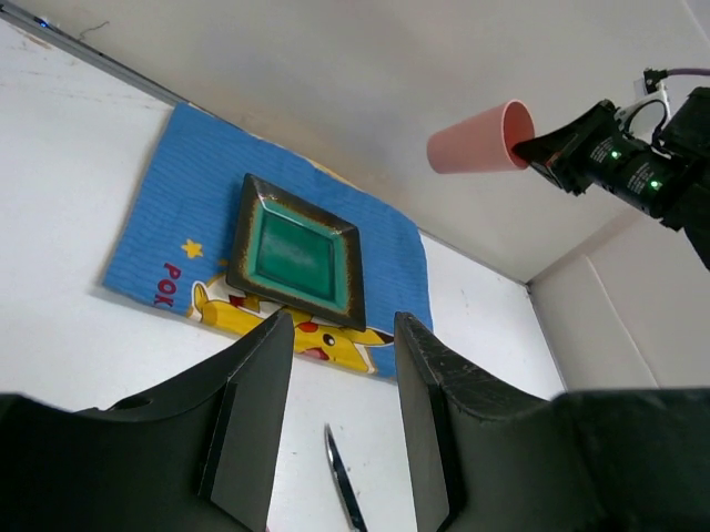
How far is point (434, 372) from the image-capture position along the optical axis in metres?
0.09

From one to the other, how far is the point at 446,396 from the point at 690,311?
95.9 cm

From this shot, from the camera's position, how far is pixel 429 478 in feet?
0.26

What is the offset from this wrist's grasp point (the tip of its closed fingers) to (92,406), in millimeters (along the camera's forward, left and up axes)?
(220, 222, -99)

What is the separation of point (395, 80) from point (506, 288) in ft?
1.80

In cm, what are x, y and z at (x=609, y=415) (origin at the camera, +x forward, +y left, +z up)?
(3.2, -1.9, -1.1)

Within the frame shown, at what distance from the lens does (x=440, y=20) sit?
2.052 ft

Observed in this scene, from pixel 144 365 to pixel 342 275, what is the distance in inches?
12.10

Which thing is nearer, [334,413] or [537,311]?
[334,413]

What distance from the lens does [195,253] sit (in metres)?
0.52

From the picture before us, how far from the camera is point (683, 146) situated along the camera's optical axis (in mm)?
408

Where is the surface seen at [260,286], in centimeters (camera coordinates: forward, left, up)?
(53.7, 12.1, -1.7)

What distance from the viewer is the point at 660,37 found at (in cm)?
67.1

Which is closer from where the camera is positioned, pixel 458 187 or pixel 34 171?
pixel 34 171

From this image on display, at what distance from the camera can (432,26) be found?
0.63 meters

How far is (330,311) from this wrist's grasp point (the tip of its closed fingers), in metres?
0.44

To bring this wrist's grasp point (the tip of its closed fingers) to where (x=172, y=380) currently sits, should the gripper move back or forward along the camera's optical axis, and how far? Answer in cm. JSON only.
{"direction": "back", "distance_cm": 6.2}

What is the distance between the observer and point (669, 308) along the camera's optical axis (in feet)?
2.77

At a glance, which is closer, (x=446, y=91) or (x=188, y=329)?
(x=188, y=329)

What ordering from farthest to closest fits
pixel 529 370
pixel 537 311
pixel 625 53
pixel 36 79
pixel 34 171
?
pixel 537 311 → pixel 529 370 → pixel 625 53 → pixel 36 79 → pixel 34 171

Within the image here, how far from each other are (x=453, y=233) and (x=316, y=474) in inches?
25.30

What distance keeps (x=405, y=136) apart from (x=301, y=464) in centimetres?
56.2

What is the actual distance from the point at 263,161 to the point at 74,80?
10.37 inches

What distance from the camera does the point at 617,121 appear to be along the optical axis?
48.0 cm

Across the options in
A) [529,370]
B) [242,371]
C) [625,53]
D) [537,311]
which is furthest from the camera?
[537,311]

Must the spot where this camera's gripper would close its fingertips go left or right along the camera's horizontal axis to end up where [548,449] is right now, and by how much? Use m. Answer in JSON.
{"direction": "right", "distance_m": 0.023}

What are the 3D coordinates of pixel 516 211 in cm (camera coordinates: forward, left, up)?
(93.1, -34.0, 13.2)
